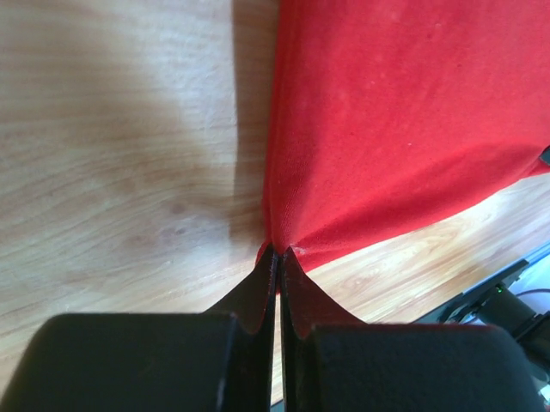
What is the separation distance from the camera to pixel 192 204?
0.410 ft

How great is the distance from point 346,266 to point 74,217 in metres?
0.17

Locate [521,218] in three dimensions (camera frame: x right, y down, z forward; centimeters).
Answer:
(27.7, 1.1, 38.1)

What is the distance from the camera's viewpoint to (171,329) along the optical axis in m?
0.03

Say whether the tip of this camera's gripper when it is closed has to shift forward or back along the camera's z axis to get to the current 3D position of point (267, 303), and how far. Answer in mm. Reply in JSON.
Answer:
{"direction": "back", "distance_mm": 63}

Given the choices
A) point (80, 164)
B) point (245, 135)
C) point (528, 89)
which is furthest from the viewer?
point (528, 89)

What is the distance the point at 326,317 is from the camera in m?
0.08

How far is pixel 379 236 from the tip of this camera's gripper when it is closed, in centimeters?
6.8

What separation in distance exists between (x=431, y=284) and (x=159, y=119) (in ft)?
1.12

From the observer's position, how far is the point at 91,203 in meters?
0.10

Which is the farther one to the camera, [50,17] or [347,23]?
[347,23]

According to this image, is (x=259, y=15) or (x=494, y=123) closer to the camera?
(x=259, y=15)

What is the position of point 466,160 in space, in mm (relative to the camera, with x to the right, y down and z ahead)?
(112, -29, 201)

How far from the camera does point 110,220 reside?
0.363 feet

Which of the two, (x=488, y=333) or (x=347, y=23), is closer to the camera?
(x=488, y=333)

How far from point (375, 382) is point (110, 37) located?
9.1 cm

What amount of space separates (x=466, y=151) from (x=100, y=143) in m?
0.19

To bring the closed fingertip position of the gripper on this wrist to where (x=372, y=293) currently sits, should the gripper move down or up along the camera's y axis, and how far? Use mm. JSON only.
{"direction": "down", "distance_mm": 51}

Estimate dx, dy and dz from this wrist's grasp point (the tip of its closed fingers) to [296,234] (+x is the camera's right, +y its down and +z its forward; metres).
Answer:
(0.008, -0.009, 0.000)

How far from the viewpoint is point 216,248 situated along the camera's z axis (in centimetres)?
14.7

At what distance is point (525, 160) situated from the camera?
0.760 ft

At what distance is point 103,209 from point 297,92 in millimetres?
75

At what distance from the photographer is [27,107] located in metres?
0.08

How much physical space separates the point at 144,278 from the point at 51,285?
0.03 meters

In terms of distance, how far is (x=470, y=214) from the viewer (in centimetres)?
28.5

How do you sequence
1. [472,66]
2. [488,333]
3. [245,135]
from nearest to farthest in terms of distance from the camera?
1. [488,333]
2. [245,135]
3. [472,66]

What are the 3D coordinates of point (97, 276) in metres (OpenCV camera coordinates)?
(-0.067, 0.025, 0.122)
